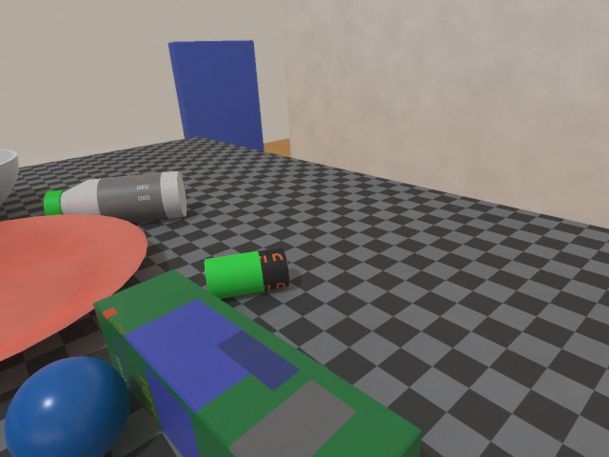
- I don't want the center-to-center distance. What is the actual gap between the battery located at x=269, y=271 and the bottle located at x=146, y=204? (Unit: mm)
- 127 millimeters
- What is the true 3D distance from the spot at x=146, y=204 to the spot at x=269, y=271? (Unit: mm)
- 176 millimeters
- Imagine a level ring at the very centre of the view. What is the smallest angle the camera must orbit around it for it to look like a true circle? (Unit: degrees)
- 66 deg
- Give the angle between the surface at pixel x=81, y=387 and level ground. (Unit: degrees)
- 36 deg
